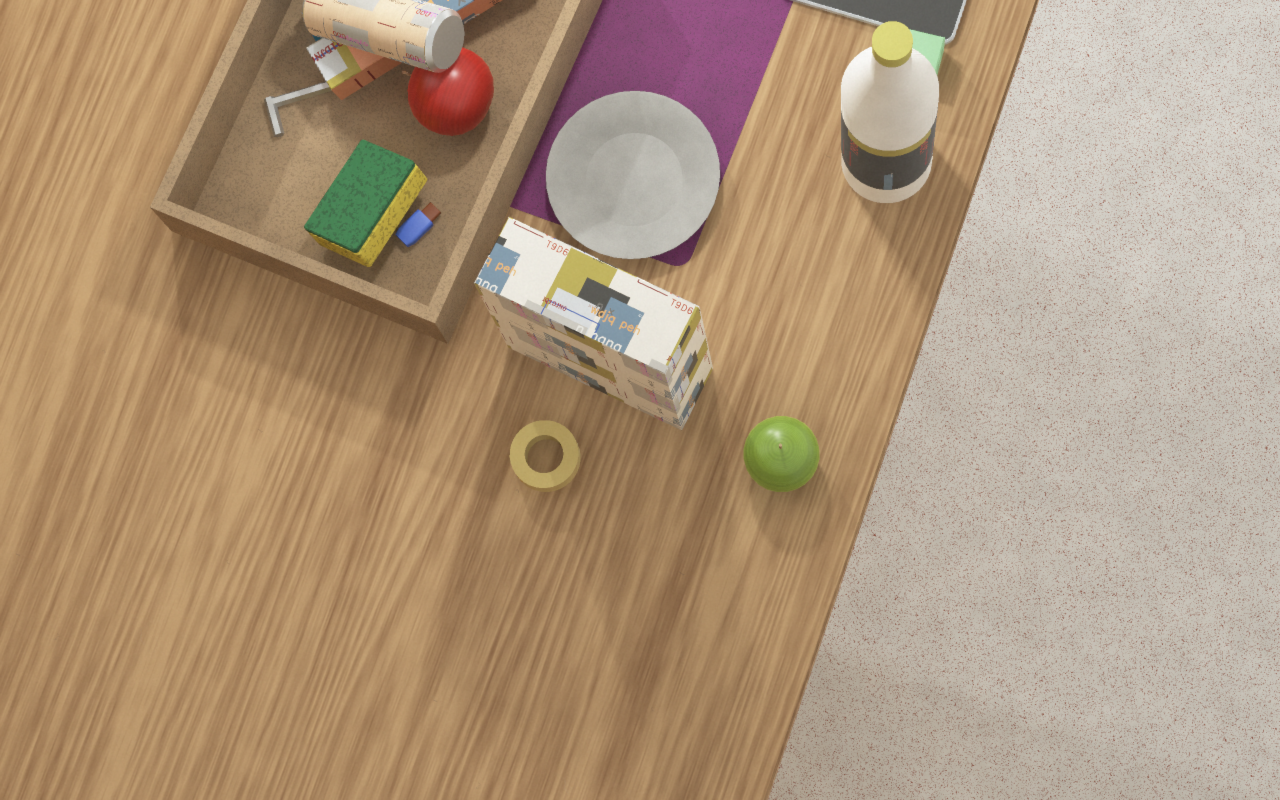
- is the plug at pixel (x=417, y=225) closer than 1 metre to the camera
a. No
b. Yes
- a
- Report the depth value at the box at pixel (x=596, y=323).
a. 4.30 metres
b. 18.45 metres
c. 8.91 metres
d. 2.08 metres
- d
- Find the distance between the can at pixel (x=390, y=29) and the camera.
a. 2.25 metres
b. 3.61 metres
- a
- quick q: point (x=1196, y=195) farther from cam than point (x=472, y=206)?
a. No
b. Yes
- b
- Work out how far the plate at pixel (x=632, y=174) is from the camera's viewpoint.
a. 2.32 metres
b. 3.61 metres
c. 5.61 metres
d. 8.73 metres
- a
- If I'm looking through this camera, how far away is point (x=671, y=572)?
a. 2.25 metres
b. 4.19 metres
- a
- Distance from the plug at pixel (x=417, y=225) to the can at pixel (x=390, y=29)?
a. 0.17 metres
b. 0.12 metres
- a
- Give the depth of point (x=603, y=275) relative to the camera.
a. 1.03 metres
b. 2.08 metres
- b
